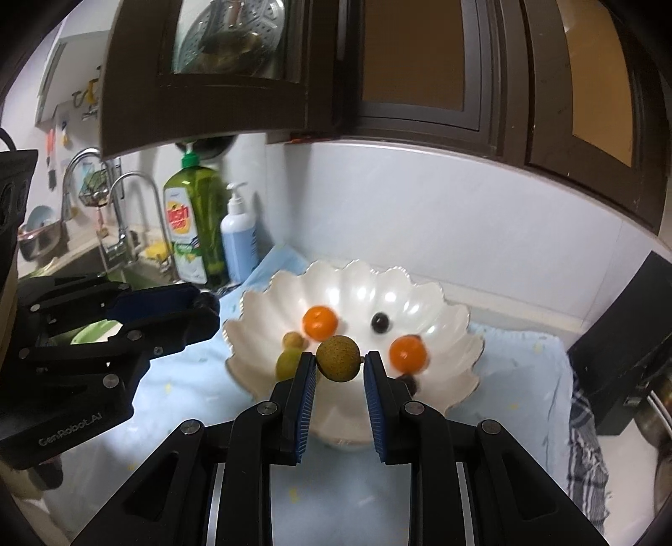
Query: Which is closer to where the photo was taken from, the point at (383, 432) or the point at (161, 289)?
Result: the point at (383, 432)
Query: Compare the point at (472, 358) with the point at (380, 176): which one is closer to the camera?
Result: the point at (472, 358)
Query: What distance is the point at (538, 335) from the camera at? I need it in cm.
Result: approximately 29.5 cm
